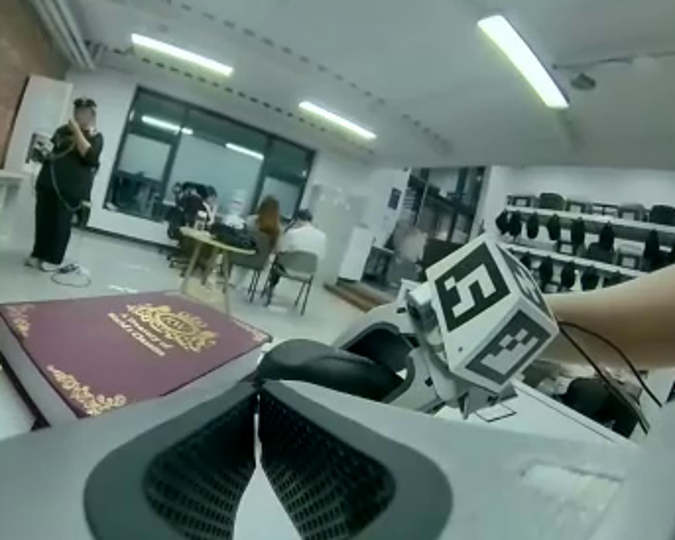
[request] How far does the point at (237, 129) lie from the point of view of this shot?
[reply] 439.8 centimetres from the camera.
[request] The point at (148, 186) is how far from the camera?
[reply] About 394.2 centimetres.
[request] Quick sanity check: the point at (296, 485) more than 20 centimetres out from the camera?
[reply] no
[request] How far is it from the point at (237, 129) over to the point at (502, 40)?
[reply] Close to 406.3 centimetres.
